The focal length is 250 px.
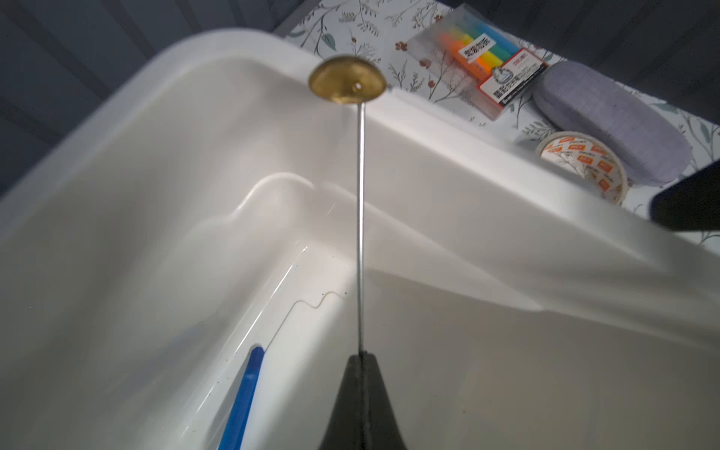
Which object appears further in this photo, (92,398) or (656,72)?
(656,72)

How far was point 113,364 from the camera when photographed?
117mm

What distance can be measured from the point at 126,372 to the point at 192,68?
13.9cm

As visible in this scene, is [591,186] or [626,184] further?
[591,186]

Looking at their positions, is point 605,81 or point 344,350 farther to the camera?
point 605,81

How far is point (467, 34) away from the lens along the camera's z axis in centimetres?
31.5

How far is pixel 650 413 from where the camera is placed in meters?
0.097

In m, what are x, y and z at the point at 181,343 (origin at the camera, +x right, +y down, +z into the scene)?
(-0.109, 0.067, 0.153)

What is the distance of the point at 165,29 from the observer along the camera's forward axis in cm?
25.6

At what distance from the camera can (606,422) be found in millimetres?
110

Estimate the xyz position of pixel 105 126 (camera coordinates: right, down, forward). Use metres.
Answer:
(-0.081, -0.030, 0.080)

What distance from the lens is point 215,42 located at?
0.304ft

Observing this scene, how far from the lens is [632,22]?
1.051 ft

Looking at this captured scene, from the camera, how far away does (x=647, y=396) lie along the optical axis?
0.320ft

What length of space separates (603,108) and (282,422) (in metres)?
0.406

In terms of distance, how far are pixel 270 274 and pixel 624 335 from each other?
0.216 m

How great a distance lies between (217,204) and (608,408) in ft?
0.667
